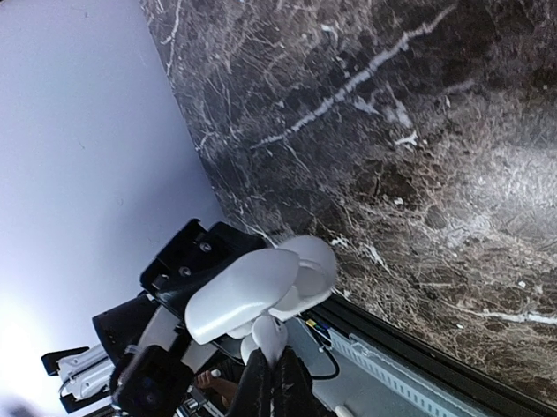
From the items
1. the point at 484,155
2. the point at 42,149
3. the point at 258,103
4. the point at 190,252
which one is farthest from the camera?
the point at 42,149

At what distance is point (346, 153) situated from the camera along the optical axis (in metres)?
0.214

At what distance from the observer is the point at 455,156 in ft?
0.451

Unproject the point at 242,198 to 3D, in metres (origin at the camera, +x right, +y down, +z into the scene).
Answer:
(-0.056, -0.015, 0.467)

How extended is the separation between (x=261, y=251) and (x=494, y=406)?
0.246m

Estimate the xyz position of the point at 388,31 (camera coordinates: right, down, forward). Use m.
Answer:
(0.058, -0.093, 0.133)

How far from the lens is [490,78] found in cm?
10.2

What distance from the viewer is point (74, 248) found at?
1.739 ft

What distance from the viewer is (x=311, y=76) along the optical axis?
20.4 cm

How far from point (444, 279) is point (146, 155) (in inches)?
22.73

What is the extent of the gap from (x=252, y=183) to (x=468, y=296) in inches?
11.83

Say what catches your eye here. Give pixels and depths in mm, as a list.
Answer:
- white earbud (268,338): 87 mm

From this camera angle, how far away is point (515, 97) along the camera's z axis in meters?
0.095

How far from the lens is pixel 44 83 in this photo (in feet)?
1.480

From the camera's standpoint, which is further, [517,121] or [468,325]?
[468,325]

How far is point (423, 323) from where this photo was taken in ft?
0.718

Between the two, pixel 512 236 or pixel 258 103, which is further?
pixel 258 103

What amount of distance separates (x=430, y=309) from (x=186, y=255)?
18.4cm
